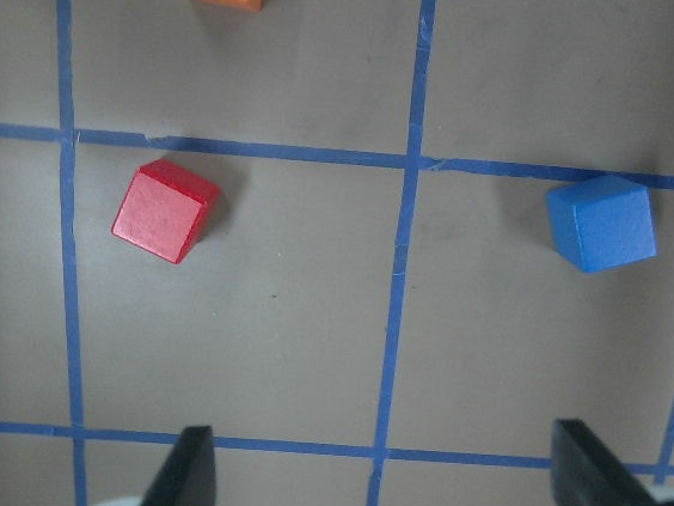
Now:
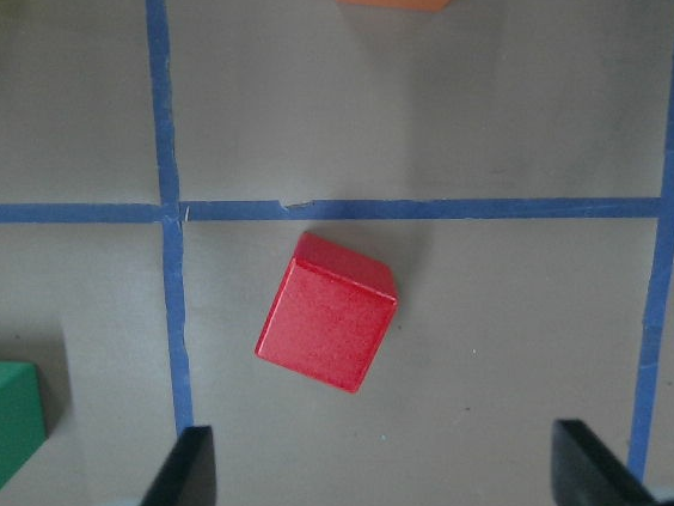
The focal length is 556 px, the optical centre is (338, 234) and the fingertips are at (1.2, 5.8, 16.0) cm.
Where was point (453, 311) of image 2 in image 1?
[265, 224]
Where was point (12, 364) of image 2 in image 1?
out of view
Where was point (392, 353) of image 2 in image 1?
[220, 251]
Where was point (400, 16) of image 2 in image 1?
[231, 11]
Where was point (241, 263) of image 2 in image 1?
[116, 177]
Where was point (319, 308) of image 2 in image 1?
[154, 203]
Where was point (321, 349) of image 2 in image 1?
[154, 231]
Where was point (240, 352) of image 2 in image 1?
[111, 241]
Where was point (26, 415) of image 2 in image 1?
out of view
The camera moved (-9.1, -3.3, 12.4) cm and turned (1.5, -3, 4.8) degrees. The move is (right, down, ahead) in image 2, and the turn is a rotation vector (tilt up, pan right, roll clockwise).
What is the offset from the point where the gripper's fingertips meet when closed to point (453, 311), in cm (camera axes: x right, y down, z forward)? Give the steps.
Same point in image 1: (265, 224)
Lens distortion: small
Corrected for the turn = (265, 224) rotated by (-1.5, 3, -4.8) degrees = (294, 243)
Parallax in x = 294 - 453 = -159 px
Pixels from centre = 294 - 338 = -44 px
Depth = (focal length · move right - pixels from centre · move ahead) / parallax = (556 · (-9.1) - (-44) · 12.4) / (-159) = (-5059.6 - (-545.6)) / (-159) = -4514 / (-159) = 28.4 cm
Right of the camera = (x - centre x) · depth / focal length = (453 - 338) · 28.4 / 556 = 5.9 cm
Down from the camera = (y - centre y) · depth / focal length = (311 - 234) · 28.4 / 556 = 3.9 cm
From the fingertips = (right, down, depth) - fingertips = (5.9, 3.9, 28.4) - (1.2, 5.8, 16.0) = (4.7, -1.9, 12.4) cm
Would the fingertips close on that exact spot? no
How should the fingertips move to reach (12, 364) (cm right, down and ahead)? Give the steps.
Same point in image 1: out of view, so can't triangulate
Depth ≈ 29.2 cm
Right of the camera = (x - centre x) · depth / focal length = (12 - 338) · 29.2 / 556 = -17.1 cm
Down from the camera = (y - centre y) · depth / focal length = (364 - 234) · 29.2 / 556 = 6.8 cm
From the fingertips = (right, down, depth) - fingertips = (-17.1, 6.8, 29.2) - (1.2, 5.8, 16.0) = (-18.3, 1.0, 13.2) cm
Would the fingertips close on that exact spot? no
